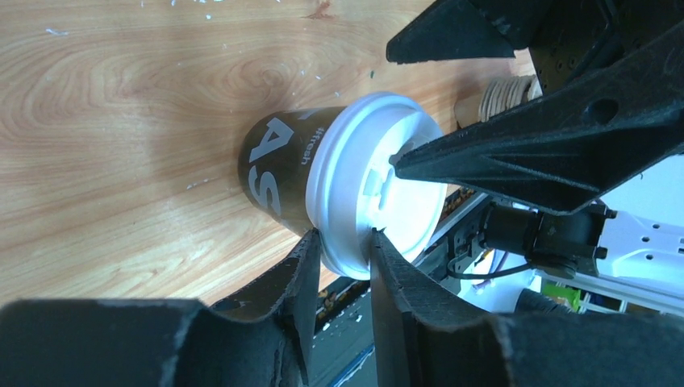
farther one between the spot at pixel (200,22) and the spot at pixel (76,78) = The spot at pixel (200,22)
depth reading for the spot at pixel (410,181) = 0.166 metres
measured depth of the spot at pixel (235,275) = 0.223 metres
